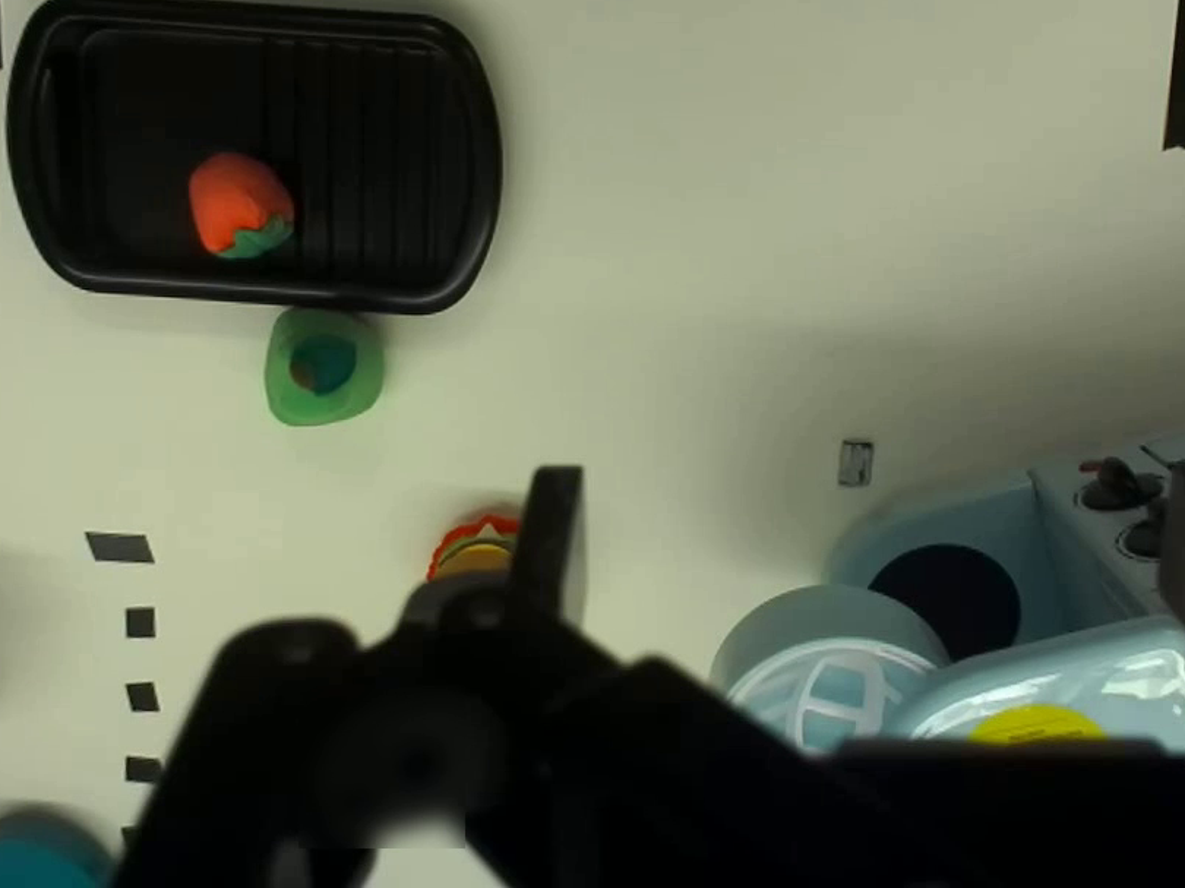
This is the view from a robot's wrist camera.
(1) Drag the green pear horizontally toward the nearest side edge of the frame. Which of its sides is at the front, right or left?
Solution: Left
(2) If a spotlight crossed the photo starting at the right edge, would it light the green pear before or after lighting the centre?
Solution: After
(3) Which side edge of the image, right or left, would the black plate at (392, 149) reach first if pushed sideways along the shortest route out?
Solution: Left
